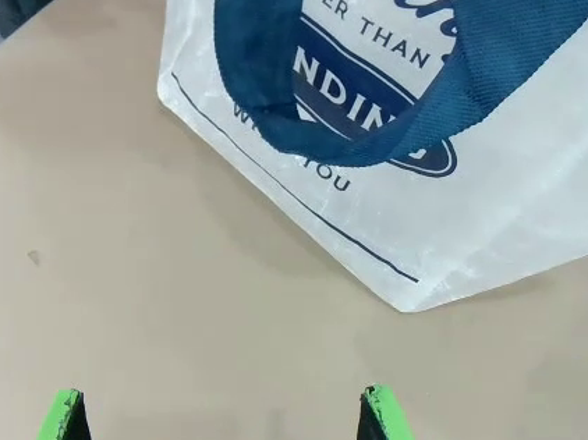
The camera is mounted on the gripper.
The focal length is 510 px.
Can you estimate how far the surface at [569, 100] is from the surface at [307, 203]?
That's roughly 19.4 cm.
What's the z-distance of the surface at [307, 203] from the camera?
It's 34.2 cm away.
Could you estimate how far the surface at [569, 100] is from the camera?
Around 18.3 cm.
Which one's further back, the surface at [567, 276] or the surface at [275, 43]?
the surface at [567, 276]
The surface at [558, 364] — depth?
Close to 33.2 cm.
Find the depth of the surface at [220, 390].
30.8 cm, roughly.
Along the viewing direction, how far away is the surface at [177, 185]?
Maybe 35.0 cm.
